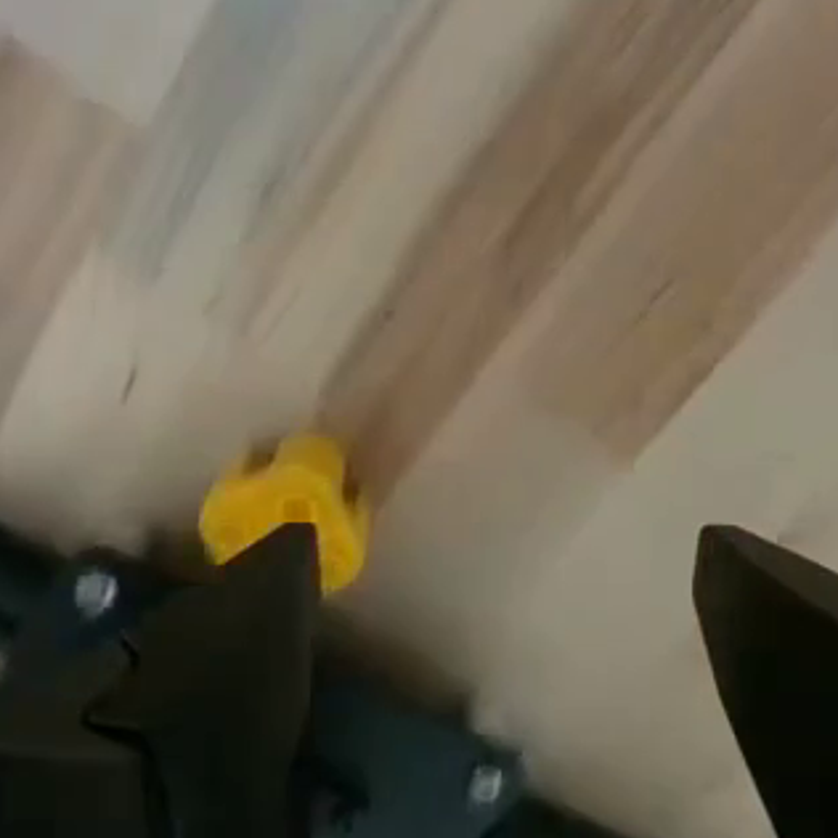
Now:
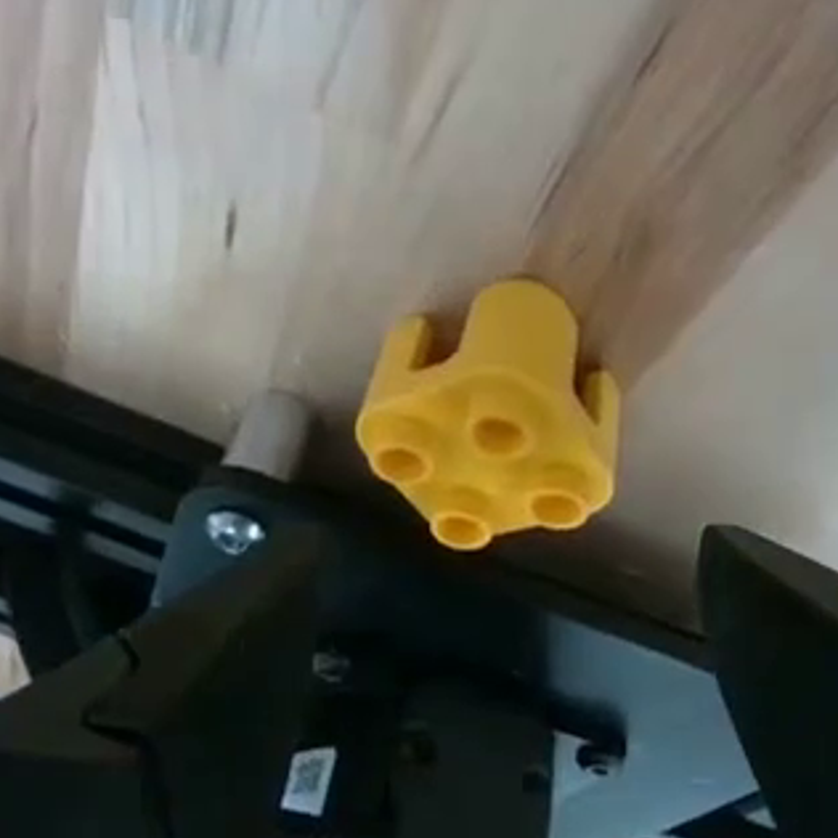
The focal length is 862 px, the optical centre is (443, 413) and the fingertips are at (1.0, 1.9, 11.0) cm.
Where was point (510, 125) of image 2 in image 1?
[313, 337]
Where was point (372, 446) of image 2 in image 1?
[212, 525]
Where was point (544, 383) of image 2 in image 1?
[326, 480]
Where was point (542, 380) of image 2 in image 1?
[325, 478]
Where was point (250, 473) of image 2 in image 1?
[116, 552]
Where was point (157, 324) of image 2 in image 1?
[52, 454]
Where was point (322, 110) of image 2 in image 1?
[208, 315]
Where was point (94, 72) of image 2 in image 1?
[66, 282]
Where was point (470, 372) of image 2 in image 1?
[280, 471]
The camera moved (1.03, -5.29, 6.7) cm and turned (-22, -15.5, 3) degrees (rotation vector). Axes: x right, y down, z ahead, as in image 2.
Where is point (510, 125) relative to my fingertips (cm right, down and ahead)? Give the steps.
Match in image 1: (313, 337)
Lens distortion: small
With the camera's turn undone = (313, 337) rotated by (22, 15.5, -3) degrees = (535, -26)
Parallax in y = -26 − 125 = -151 px
Pixels from centre = -26 − 413 = -439 px
Depth = (focal length × move down − pixels from centre × move ahead) ÷ parallax = (862 × (-5.29) − (-439) × 6.7) ÷ (-151) = (-4559.98 − (-2941.3)) ÷ (-151) = -1618.68 ÷ (-151) = 10.7 cm
Right of the camera = (x − centre x) × depth ÷ focal length = (510 − 443) × 10.7 ÷ 862 = 0.8 cm
Down from the camera = (y − centre y) × depth ÷ focal length = (125 − 413) × 10.7 ÷ 862 = -3.6 cm
Offset = (right, down, depth) − fingertips = (0.8, -3.6, 10.7) − (1.0, 1.9, 11.0) = (-0.2, -5.5, -0.3) cm
Between the fingers? no
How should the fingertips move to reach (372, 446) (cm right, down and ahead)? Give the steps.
Match in image 1: (212, 525)
Lens distortion: small
With the camera's turn undone = (212, 525) rotated by (22, 15.5, -3) degrees = (448, 194)
Parallax in y = 194 − 446 = -252 px
Pixels from centre = 194 − 413 = -219 px
Depth = (focal length × move down − pixels from centre × move ahead) ÷ parallax = (862 × (-5.29) − (-219) × 6.7) ÷ (-252) = (-4559.98 − (-1467.3)) ÷ (-252) = -3092.68 ÷ (-252) = 12.3 cm
Right of the camera = (x − centre x) × depth ÷ focal length = (372 − 443) × 12.3 ÷ 862 = -1.0 cm
Down from the camera = (y − centre y) × depth ÷ focal length = (446 − 413) × 12.3 ÷ 862 = 0.5 cm
Offset = (right, down, depth) − fingertips = (-1.0, 0.5, 12.3) − (1.0, 1.9, 11.0) = (-2.0, -1.4, 1.3) cm
Between the fingers? no
